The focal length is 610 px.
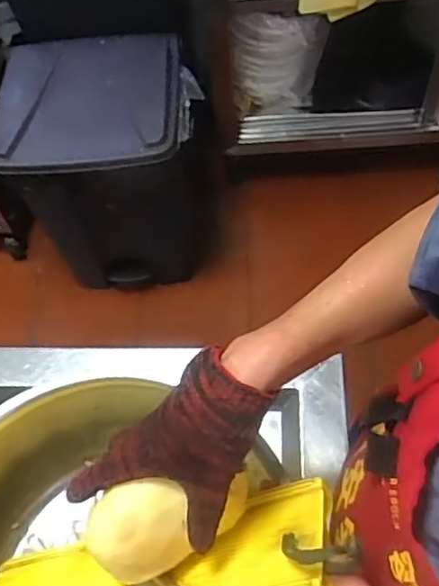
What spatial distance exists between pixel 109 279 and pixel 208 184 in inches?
14.77

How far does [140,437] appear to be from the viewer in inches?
17.36

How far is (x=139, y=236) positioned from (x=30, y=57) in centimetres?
52.6

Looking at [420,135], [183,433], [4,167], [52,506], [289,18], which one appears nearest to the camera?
[183,433]

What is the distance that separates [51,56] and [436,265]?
1.133 m

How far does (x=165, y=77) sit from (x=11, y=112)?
33.3 cm

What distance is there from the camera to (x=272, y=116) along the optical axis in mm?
1644

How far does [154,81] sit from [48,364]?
81.1 centimetres

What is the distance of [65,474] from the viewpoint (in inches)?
24.70

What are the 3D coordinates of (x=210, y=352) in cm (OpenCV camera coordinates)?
(-0.7, 4.4, 45.2)

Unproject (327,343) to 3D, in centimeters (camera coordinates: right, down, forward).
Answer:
(7.7, 3.6, 43.5)

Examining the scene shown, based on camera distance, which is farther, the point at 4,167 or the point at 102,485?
the point at 4,167

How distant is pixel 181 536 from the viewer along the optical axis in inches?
17.49

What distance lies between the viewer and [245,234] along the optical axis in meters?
1.700

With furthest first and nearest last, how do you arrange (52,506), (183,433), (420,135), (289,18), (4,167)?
(420,135) → (289,18) → (4,167) → (52,506) → (183,433)

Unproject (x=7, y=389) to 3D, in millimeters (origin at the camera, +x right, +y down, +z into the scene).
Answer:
(-239, 108, 691)

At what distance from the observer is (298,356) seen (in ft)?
1.391

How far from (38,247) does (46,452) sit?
3.936 ft

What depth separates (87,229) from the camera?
152.8 centimetres

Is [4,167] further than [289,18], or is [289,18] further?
[289,18]

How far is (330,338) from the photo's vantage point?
17.06 inches

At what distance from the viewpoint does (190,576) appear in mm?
471

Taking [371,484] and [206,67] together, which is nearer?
[371,484]
